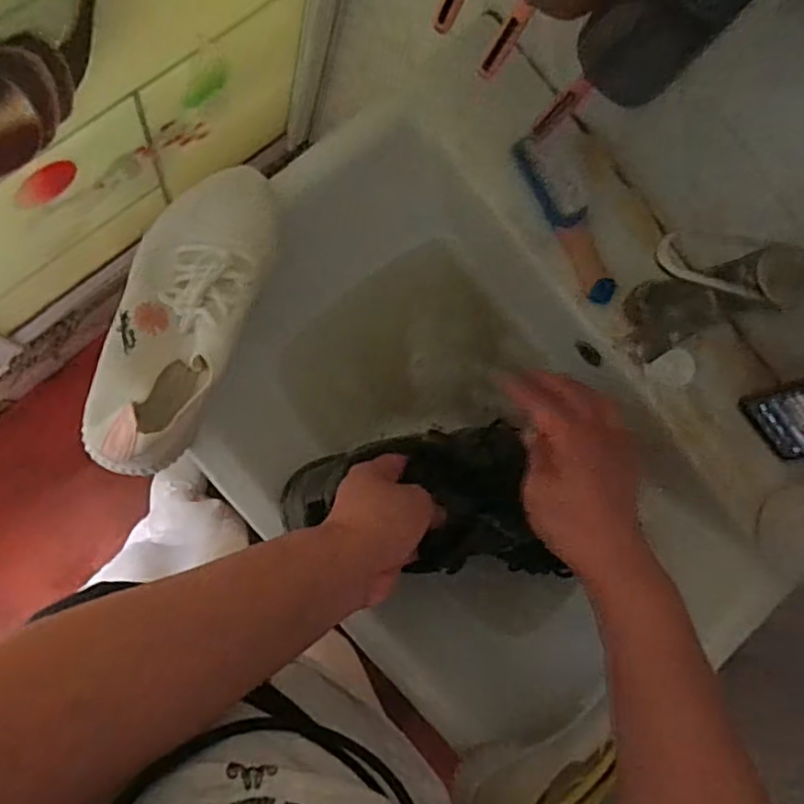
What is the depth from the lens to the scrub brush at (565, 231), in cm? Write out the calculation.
Edge pixels: (523, 137), (610, 302)
Actual size across the line of sight ≈ 16.7 cm
Size in pixels = √((610 − 523)² + (302 − 137)²) = 187 px
Focal length ≈ 650 px
Distance = focal length × actual size / size in pixels = 650 × 16.7 / 187 = 58.0 cm
